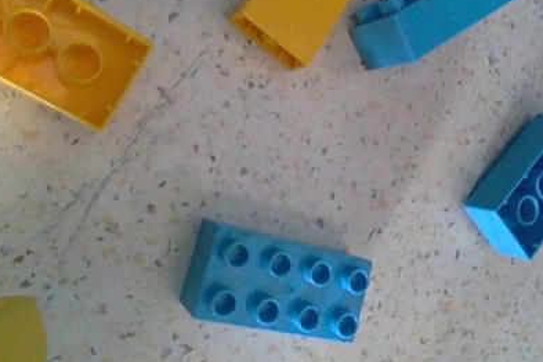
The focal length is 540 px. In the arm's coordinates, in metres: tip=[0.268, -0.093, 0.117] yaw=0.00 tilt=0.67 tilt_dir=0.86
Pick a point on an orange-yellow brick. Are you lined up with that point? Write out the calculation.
Orange-yellow brick: at (11, 21)
Going straight down, the gripper lands at: (170, 234)
Offset right in the image ≈ -0.050 m
Offset up in the image ≈ 0.067 m
Image right, in the arm's axes = (cos(yaw), sin(yaw)) = (cos(0.00), sin(0.00)) = (1.000, 0.000)
Image up, in the arm's axes = (-sin(yaw), cos(yaw)) = (0.000, 1.000)
Move = offset right * image right + offset up * image up = -0.050 * (1.000, 0.000) + 0.067 * (0.000, 1.000) = (-0.050, 0.067) m
New position = tip + move = (0.268, -0.093) + (-0.050, 0.067) = (0.218, -0.026) m
Distance to move = sqrt((-0.050)^2 + 0.067^2) = 0.084 m
Lined up (within 0.02 m)? 0.084 >= 0.02, so no
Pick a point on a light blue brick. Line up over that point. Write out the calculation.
Light blue brick: at (275, 281)
Going straight down, the gripper lands at: (170, 234)
Offset right in the image ≈ 0.032 m
Offset up in the image ≈ -0.016 m
Image right, in the arm's axes = (cos(yaw), sin(yaw)) = (cos(0.00), sin(0.00)) = (1.000, 0.000)
Image up, in the arm's axes = (-sin(yaw), cos(yaw)) = (0.000, 1.000)
Move = offset right * image right + offset up * image up = 0.032 * (1.000, 0.000) + (-0.016) * (0.000, 1.000) = (0.032, -0.016) m
New position = tip + move = (0.268, -0.093) + (0.032, -0.016) = (0.300, -0.109) m
Distance to move = sqrt(0.032^2 + (-0.016)^2) = 0.036 m
Lined up before moving (within 0.02 m)? 0.036 >= 0.02, so no
